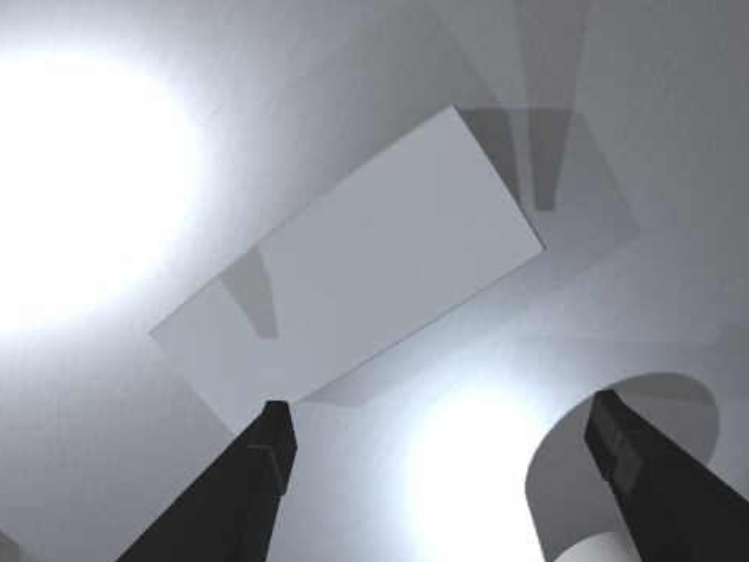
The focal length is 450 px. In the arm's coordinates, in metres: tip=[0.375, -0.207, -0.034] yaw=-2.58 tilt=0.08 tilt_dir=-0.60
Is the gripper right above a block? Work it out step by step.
Block: pixel (352, 273)
Where the gripper would land: (437, 344)
Offset right in the picture ≈ -0.027 m
Offset up in the picture ≈ 0.038 m
Picture right, in the arm's axes = (cos(yaw), sin(yaw)) = (cos(-2.58), sin(-2.58)) = (-0.846, -0.533)
Picture up, in the arm's axes = (-sin(yaw), cos(yaw)) = (0.533, -0.846)
Move = offset right × picture right + offset up × picture up = -0.027 × (-0.846, -0.533) + 0.038 × (0.533, -0.846) = (0.043, -0.018) m
New position = tip + move = (0.375, -0.207) + (0.043, -0.018) = (0.418, -0.225) m
Length of the move = √(0.043² + (-0.018)²) = 0.047 m
Lined up (within 0.02 m)? 0.047 ≥ 0.02, so no
